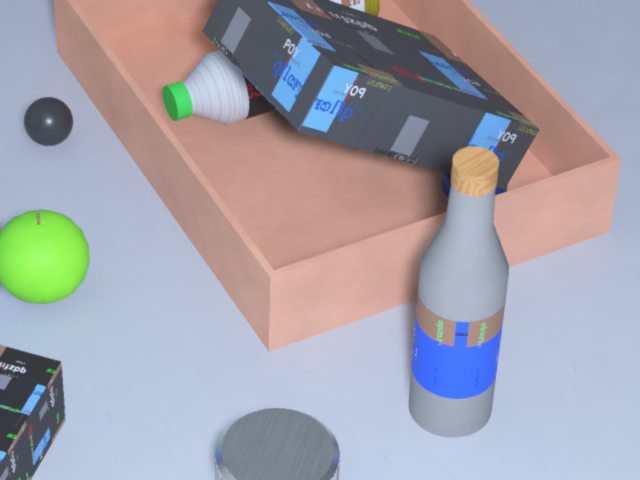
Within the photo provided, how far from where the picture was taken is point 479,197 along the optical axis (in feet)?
4.532

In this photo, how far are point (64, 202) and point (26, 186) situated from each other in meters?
0.037

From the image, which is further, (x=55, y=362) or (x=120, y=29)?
(x=120, y=29)

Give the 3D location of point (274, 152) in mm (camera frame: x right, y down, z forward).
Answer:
(-37, -71, 1733)

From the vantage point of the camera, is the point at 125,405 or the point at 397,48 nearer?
the point at 125,405

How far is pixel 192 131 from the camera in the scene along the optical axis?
1.750m

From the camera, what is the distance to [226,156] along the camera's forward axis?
1728mm

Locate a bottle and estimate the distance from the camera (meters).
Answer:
(460,306), 1.426 meters

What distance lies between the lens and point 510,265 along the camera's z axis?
1.645m

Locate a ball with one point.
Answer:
(48,121)

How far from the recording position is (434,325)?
1.447 m

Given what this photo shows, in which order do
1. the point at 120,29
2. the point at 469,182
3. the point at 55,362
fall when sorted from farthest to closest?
1. the point at 120,29
2. the point at 55,362
3. the point at 469,182

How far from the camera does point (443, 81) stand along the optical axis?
1.637 m

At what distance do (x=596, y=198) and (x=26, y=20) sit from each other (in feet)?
1.768

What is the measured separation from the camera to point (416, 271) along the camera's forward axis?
5.231 ft

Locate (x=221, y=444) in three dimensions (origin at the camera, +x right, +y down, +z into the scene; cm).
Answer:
(-6.7, 13.9, 145.4)

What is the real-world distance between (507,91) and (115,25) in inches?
13.57

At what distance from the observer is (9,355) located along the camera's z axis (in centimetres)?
147.4

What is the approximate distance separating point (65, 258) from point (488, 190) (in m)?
0.349
